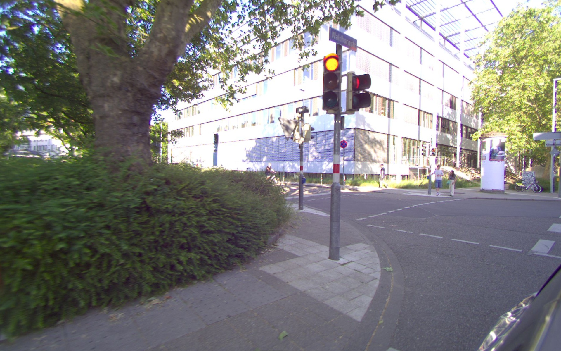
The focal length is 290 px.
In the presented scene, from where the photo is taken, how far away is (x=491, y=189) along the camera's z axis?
66.6 ft

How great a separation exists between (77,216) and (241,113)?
135 feet

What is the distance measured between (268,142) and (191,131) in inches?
955

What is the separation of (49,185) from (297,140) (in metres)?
8.19

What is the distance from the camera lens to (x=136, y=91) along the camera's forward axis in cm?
354

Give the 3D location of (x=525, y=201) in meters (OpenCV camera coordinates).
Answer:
(11.94, 1.37, 13.91)

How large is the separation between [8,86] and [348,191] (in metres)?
16.1

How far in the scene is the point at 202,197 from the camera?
3806 millimetres

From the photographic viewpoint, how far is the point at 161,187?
342 cm

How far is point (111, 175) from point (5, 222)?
3.30 ft

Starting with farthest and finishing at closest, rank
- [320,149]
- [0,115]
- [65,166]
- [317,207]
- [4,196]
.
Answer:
[320,149], [0,115], [317,207], [65,166], [4,196]

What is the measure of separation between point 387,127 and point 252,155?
59.5 ft

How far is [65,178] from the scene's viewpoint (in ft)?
10.3

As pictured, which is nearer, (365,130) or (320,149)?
(365,130)

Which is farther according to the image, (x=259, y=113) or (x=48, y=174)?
(x=259, y=113)

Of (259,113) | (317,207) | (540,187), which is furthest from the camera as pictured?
(259,113)

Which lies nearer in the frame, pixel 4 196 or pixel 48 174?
pixel 4 196

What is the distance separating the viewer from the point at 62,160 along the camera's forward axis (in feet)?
10.3

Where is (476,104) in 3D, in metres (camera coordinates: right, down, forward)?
(22.52, -7.32, 32.66)

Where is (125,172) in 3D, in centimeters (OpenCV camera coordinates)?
(-180, 0, 345)

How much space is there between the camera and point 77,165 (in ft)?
11.3

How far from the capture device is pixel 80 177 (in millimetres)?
3210

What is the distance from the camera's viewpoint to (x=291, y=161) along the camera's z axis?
34136 mm
